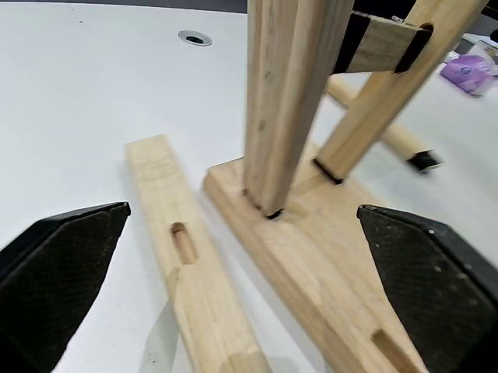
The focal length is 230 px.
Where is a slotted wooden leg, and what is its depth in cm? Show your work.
Location: (175, 264)
Endpoints: (162, 274), (215, 251)
Apparent size = sqrt((215 - 162)^2 + (274 - 251)^2) = 58 px
Physical size ≈ 3.4 cm
Depth = focal length * physical size / apparent size = 230 * 3.4 / 58 = 13.5 cm
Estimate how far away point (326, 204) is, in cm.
20.5
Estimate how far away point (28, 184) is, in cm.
17.2
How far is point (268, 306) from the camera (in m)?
0.17
